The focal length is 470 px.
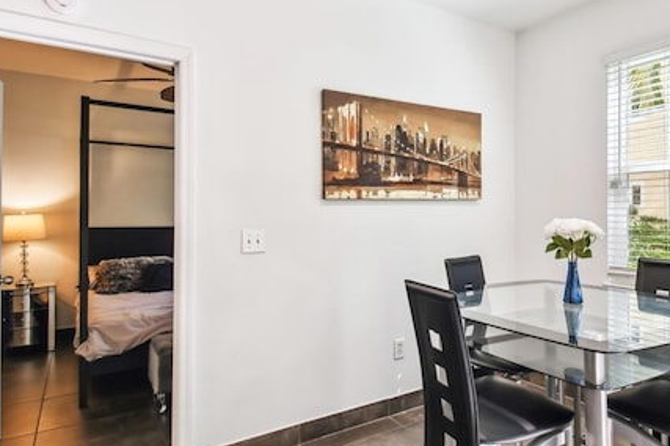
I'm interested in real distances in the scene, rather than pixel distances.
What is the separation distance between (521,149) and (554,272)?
0.97m

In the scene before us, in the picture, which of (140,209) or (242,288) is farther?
(140,209)

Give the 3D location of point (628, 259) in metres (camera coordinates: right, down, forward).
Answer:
(1.87, 0.24, 2.81)

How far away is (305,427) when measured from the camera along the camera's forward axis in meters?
2.72

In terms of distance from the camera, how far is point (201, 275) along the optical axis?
2423mm

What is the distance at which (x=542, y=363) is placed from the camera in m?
1.75

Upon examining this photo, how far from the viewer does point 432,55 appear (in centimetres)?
312

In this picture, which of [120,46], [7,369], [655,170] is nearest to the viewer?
[120,46]

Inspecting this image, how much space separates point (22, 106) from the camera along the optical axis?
4.97m

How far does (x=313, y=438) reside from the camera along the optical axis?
273 cm

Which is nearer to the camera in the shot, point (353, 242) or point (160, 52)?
point (160, 52)

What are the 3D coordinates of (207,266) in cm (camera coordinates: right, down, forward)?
(-62, 21, 244)

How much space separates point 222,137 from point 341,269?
1.00 m

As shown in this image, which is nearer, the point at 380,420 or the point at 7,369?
the point at 380,420

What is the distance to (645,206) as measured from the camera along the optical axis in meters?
2.70

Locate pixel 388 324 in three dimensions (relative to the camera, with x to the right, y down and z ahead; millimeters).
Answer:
(348, 639, 2976)

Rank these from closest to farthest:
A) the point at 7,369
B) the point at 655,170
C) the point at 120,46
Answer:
the point at 120,46 → the point at 655,170 → the point at 7,369

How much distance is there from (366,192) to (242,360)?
3.82 ft

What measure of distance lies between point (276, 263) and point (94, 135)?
125 inches

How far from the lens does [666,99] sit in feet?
8.46

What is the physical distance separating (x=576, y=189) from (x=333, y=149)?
173cm

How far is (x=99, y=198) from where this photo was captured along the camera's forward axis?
15.6 feet

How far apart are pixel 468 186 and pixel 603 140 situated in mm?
935
